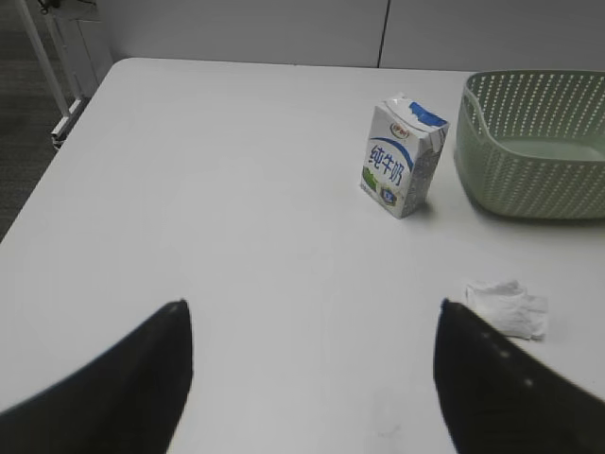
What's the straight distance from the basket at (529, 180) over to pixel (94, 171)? 44.6 cm
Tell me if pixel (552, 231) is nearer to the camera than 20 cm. no
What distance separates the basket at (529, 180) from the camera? 43.0 cm
